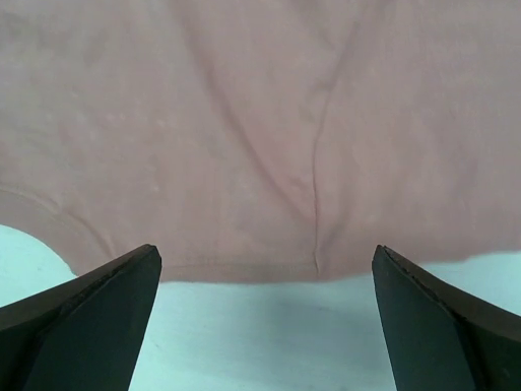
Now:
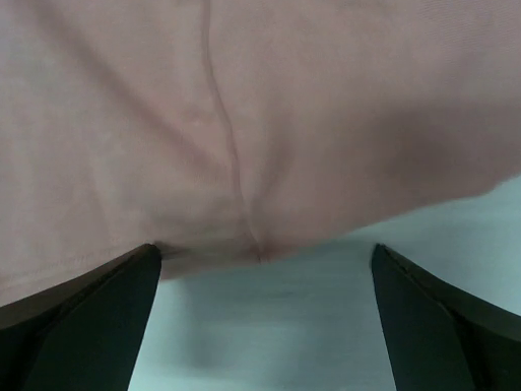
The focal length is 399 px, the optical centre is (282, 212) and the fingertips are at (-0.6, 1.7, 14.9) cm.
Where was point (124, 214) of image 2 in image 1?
[234, 236]
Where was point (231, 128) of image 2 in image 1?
[317, 197]
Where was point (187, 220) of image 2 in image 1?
[277, 247]
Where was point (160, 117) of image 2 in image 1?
[275, 180]
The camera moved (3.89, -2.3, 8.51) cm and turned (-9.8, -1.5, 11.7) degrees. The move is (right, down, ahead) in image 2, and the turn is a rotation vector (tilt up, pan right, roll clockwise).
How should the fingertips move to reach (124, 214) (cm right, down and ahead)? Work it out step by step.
Match in image 1: (234, 236)
Lens distortion: small
With the camera's turn undone = (234, 236) rotated by (9.8, 1.5, -11.7) degrees = (243, 176)
Parallax in x = 243 - 124 = 119 px
Pixels from centre = 243 - 282 = -39 px
Depth = (focal length * move right - pixels from centre * move ahead) / parallax = (399 * 3.89 - (-39) * 8.51) / 119 = (1552.11 - (-331.89)) / 119 = 1884 / 119 = 15.8 cm
Right of the camera = (x - centre x) * depth / focal length = (124 - 282) * 15.8 / 399 = -6.3 cm
Down from the camera = (y - centre y) * depth / focal length = (214 - 212) * 15.8 / 399 = 0.1 cm
Offset = (right, down, depth) - fingertips = (-6.3, 0.1, 15.8) - (-0.6, 1.7, 14.9) = (-5.7, -1.6, 0.9) cm
Between the fingers? no
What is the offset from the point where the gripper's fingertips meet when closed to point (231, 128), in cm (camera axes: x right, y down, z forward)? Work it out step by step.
Match in image 1: (317, 197)
Lens distortion: small
With the camera's turn undone = (317, 197) rotated by (9.8, 1.5, -11.7) degrees = (317, 120)
Parallax in x = 317 - 231 = 86 px
Pixels from centre = 317 - 282 = 35 px
Depth = (focal length * move right - pixels from centre * move ahead) / parallax = (399 * 3.89 - 35 * 8.51) / 86 = (1552.11 - 297.85) / 86 = 1254.26 / 86 = 14.6 cm
Right of the camera = (x - centre x) * depth / focal length = (231 - 282) * 14.6 / 399 = -1.9 cm
Down from the camera = (y - centre y) * depth / focal length = (128 - 212) * 14.6 / 399 = -3.1 cm
Offset = (right, down, depth) - fingertips = (-1.9, -3.1, 14.6) - (-0.6, 1.7, 14.9) = (-1.3, -4.8, -0.3) cm
Between the fingers? no
